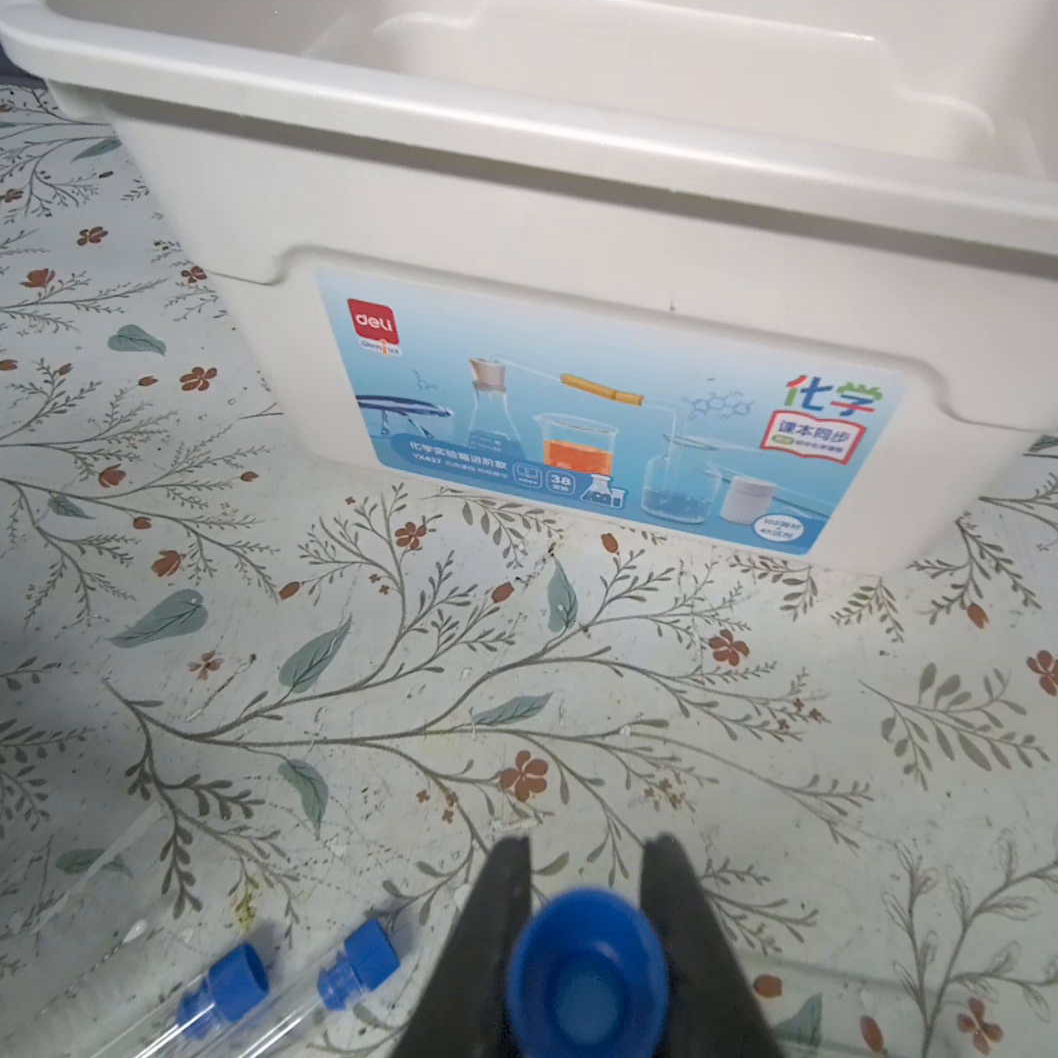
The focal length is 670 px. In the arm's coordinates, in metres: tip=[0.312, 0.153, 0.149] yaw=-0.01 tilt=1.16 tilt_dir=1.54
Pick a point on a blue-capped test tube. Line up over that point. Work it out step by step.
Blue-capped test tube: at (586, 991)
Where the gripper would land: (555, 986)
Gap right in the picture ≈ -0.001 m
Gap up in the picture ≈ -0.015 m
Picture right, in the arm's axes = (cos(yaw), sin(yaw)) = (cos(-0.01), sin(-0.01)) = (1.000, -0.010)
Picture up, in the arm's axes = (-sin(yaw), cos(yaw)) = (0.010, 1.000)
Move = gap right × picture right + gap up × picture up = -0.001 × (1.000, -0.010) + (-0.015) × (0.010, 1.000) = (-0.001, -0.015) m
New position = tip + move = (0.312, 0.153) + (-0.001, -0.015) = (0.311, 0.138) m
Distance to move = √((-0.001)² + (-0.015)²) = 0.015 m
Already lined up (within 0.02 m)? 0.015 < 0.02, so yes
